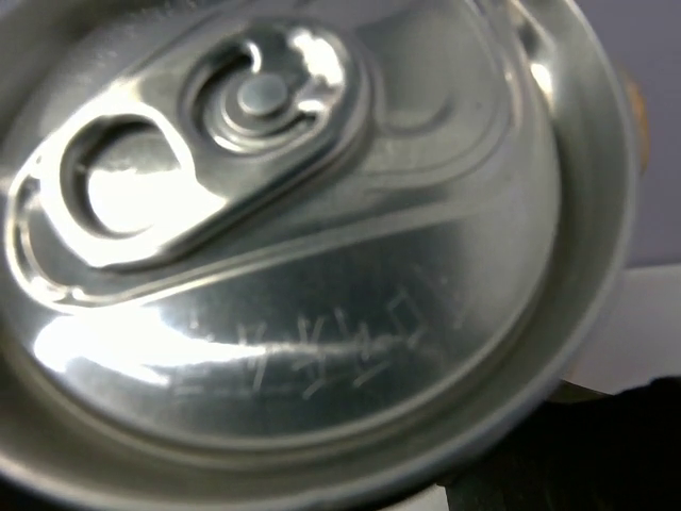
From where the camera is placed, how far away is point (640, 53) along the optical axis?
437 millimetres

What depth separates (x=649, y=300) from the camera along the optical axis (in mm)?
624

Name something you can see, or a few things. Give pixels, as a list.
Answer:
- drink can (309, 245)

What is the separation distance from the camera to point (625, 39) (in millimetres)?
428

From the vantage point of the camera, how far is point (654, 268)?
25.91 inches

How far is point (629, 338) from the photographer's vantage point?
596 millimetres

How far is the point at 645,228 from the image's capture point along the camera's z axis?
0.619m
